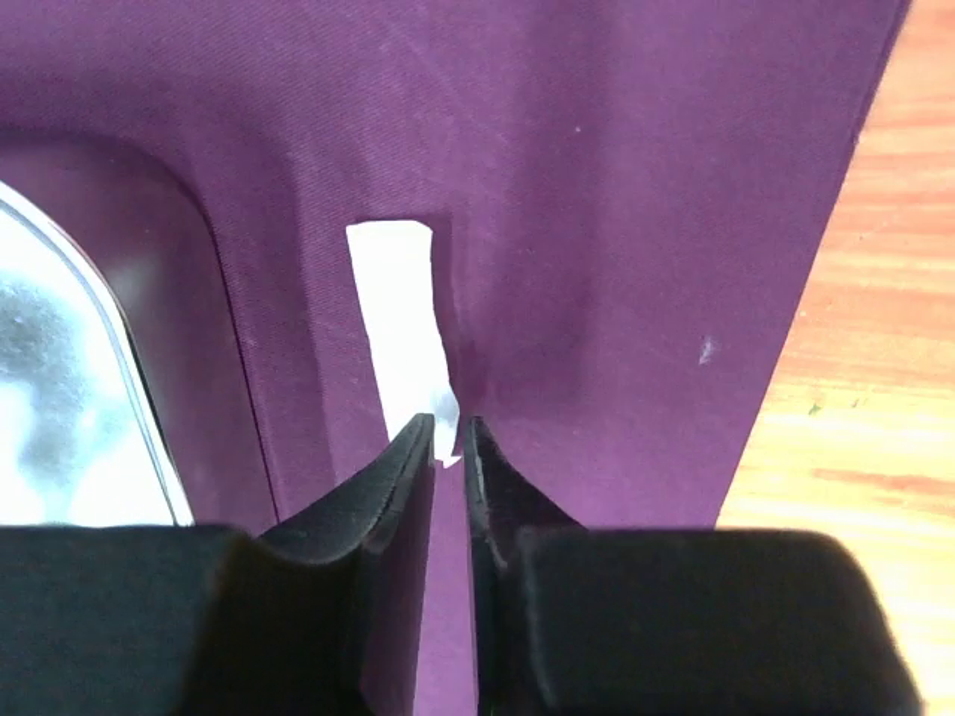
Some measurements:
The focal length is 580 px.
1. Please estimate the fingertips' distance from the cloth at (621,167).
I estimate 7.5 cm.
